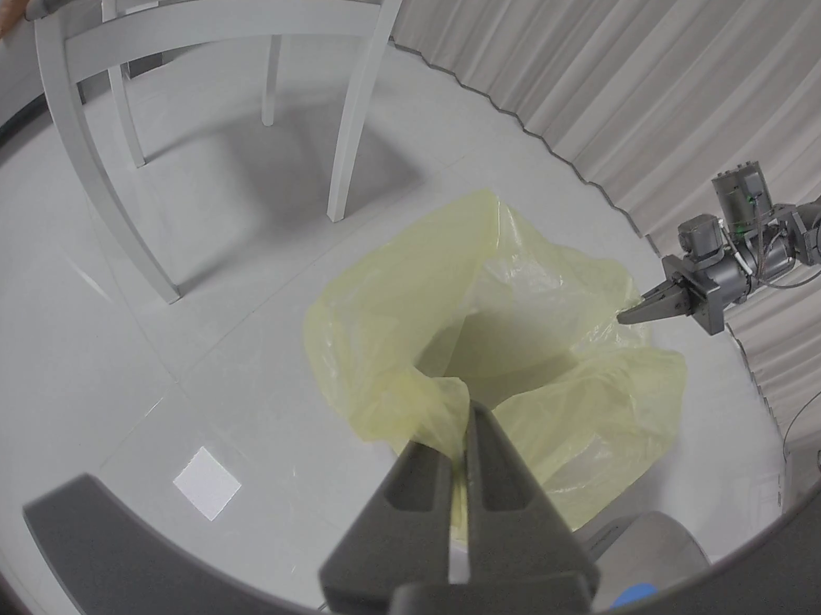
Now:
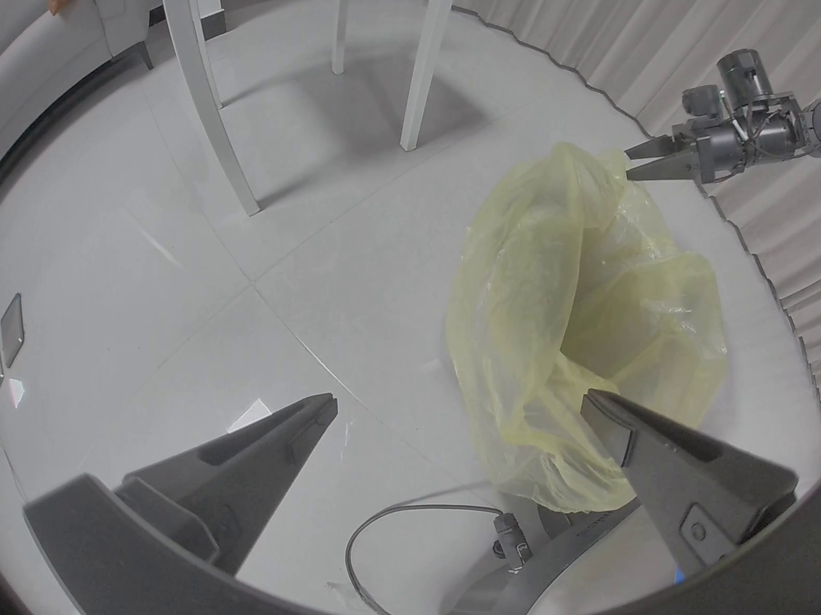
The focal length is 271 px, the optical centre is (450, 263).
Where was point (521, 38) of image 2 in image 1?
[464, 81]
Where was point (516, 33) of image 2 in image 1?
[459, 76]
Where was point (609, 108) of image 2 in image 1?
[546, 152]
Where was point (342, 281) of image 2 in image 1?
[268, 379]
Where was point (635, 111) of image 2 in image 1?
[572, 155]
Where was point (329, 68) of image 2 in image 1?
[259, 119]
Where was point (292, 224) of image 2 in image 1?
[213, 314]
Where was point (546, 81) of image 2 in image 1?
[485, 128]
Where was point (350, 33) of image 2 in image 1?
[282, 79]
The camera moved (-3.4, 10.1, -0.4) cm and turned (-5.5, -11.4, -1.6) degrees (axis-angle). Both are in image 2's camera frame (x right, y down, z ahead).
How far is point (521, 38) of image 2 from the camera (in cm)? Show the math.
Same point in image 1: (464, 81)
Lens distortion: too large to triangulate
Estimated depth ≈ 108.4 cm
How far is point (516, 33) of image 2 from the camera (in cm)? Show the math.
Same point in image 1: (459, 76)
Lens distortion: too large to triangulate
Estimated depth ≈ 111.6 cm
